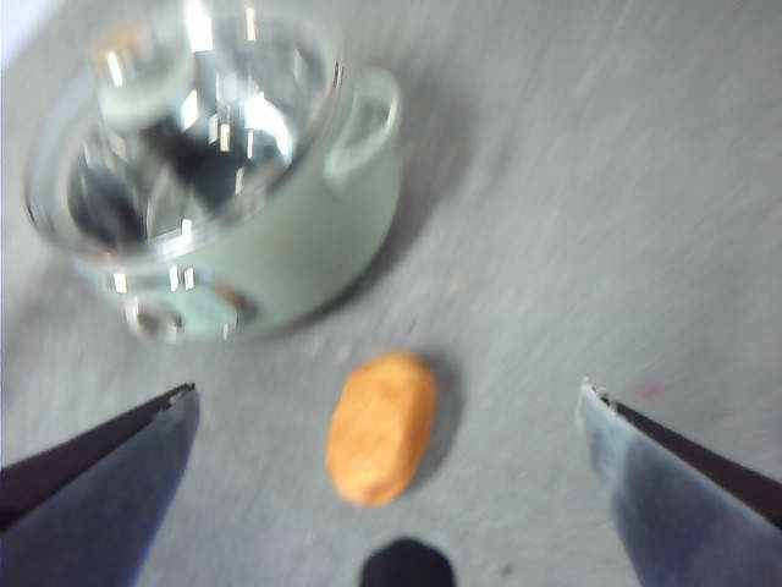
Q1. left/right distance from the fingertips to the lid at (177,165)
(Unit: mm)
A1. 185 millimeters to the left.

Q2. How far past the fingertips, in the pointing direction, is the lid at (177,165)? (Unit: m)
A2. 0.354 meters.

